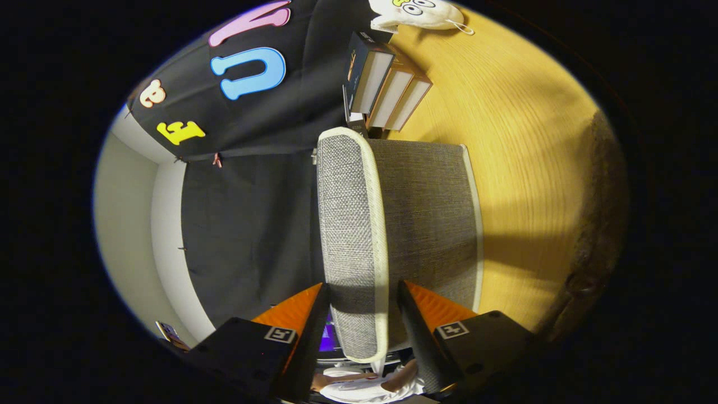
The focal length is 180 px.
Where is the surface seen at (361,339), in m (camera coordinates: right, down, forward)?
(-0.003, 0.127, 0.119)

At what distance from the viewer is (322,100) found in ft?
2.158

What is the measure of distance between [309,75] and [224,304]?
5.415 ft

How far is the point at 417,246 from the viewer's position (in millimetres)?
163

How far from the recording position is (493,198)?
0.172 metres

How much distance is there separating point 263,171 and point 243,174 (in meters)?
0.144

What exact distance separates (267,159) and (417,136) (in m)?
0.978

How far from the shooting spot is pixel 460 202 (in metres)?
0.184

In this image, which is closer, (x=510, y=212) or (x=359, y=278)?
(x=359, y=278)

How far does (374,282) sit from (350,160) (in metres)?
0.105

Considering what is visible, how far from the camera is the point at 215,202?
912mm

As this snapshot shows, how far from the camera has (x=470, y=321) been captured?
0.062 meters

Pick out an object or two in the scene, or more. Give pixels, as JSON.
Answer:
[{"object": "wooden worktop", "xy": [527, 168]}]

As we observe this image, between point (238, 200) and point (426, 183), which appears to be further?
point (238, 200)

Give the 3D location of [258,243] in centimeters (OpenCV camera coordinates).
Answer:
(-62.9, 23.6, 95.1)

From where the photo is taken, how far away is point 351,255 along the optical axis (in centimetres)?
12.6

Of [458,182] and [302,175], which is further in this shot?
[302,175]

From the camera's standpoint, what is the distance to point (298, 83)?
535 mm
